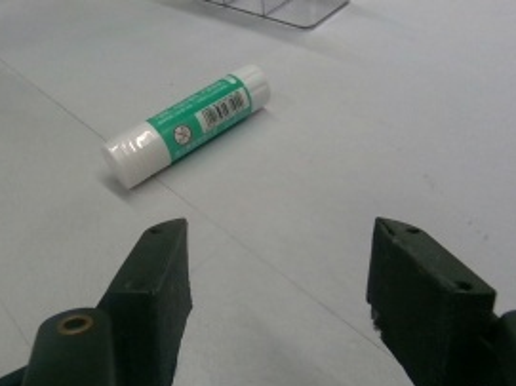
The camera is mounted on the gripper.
Question: How wide does the glue stick measure?
Answer: 2.4cm

Question: What's the physical length of the glue stick?
Answer: 9.6cm

Question: Distance of the glue stick from the lens?
Answer: 20.2cm

